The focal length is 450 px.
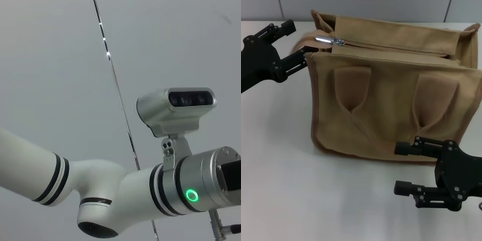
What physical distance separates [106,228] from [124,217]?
3.0cm

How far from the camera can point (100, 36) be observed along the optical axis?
0.857m

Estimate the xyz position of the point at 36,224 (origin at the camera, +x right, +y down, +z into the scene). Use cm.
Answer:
(-15.7, 19.4, 85.0)

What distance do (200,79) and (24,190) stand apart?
455 mm

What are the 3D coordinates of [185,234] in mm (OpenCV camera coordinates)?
(124, 216, 872)

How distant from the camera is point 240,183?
0.485 meters

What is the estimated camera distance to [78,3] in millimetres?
854

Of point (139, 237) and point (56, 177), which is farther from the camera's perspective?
point (139, 237)

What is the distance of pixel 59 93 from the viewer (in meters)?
0.848

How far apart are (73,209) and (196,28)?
1.376ft

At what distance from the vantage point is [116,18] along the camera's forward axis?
0.860 m

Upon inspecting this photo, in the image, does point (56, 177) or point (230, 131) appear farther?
point (230, 131)

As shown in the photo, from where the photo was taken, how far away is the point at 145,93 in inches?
34.05

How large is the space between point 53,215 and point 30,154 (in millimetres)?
340

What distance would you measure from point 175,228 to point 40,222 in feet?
0.838

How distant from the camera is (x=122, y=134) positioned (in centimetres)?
85.7

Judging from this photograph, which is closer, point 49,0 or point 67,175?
point 67,175

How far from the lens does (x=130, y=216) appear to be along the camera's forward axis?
0.564 meters

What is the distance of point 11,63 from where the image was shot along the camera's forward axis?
0.841 metres

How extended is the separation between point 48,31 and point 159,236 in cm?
44.3

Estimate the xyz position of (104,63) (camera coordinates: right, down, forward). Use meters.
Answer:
(-0.031, -0.108, 0.856)
